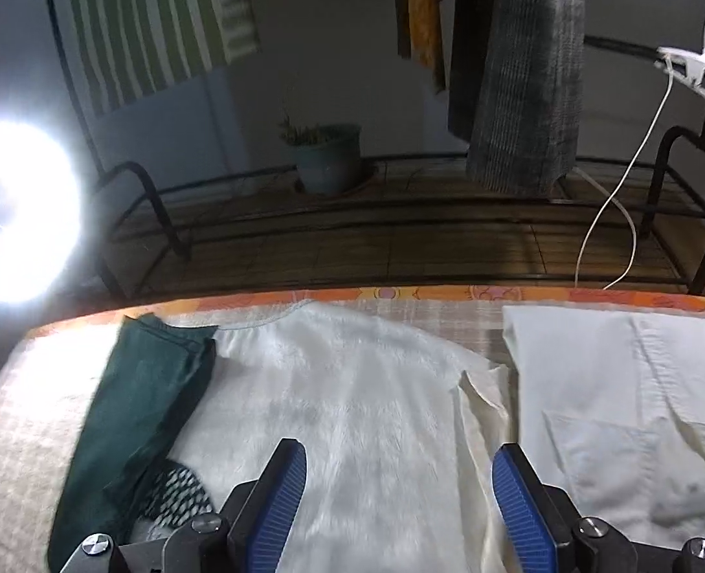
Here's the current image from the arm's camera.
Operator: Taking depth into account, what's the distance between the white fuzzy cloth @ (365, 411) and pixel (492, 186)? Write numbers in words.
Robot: Three hundred ninety millimetres.
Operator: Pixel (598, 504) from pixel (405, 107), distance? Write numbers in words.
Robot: One thousand two hundred seventy-one millimetres.
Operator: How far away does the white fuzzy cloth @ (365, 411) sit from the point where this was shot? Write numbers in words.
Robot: Three hundred three millimetres.
